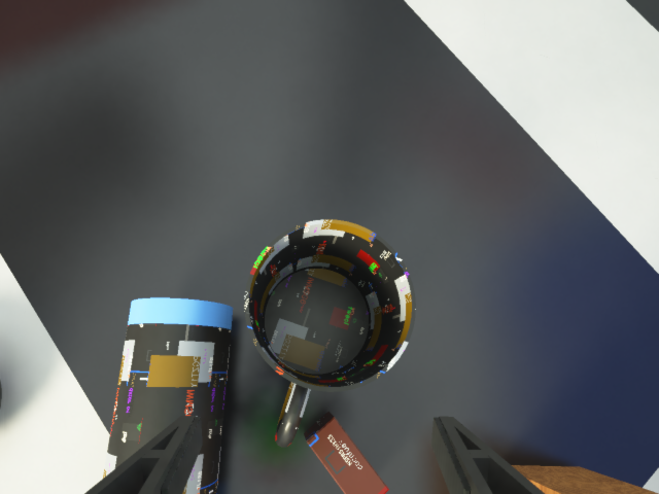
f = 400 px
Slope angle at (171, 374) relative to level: 10°
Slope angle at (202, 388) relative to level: 43°
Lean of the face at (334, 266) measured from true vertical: 4°
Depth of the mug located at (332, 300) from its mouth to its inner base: 9.3 cm
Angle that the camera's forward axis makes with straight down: 18°
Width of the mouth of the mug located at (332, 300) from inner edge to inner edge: 9.0 cm
